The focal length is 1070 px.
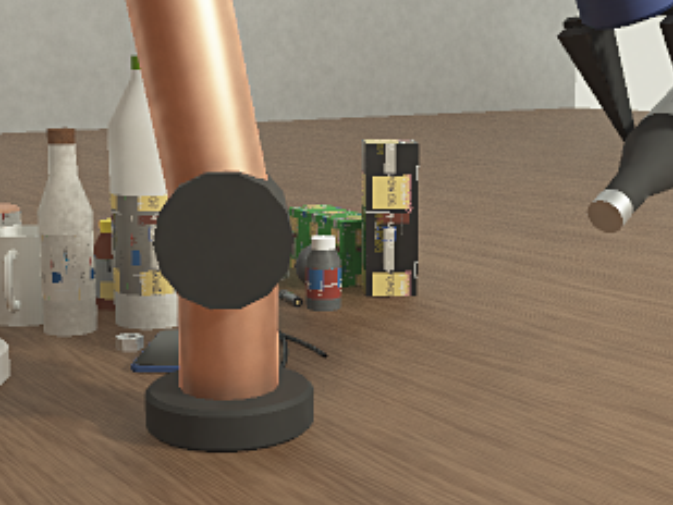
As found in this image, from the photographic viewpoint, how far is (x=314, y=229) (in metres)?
1.510

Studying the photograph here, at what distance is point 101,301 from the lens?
1326 mm

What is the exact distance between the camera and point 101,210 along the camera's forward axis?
7.224 ft

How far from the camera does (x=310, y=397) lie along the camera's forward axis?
0.891m

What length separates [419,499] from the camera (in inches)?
29.75

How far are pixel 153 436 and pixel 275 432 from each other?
0.103m

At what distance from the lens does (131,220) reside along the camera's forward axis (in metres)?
1.212

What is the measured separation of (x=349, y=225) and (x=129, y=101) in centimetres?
37.1

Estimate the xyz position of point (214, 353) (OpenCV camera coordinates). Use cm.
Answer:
(-9.8, 8.2, 85.9)

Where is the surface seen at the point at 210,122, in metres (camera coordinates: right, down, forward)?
(-0.098, -0.100, 0.826)

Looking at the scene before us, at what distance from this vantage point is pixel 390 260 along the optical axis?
4.551 feet

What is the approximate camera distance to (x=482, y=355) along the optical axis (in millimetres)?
1118

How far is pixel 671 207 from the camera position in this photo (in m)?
2.205

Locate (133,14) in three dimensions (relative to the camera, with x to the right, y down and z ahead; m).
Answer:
(-0.157, -0.184, 0.826)
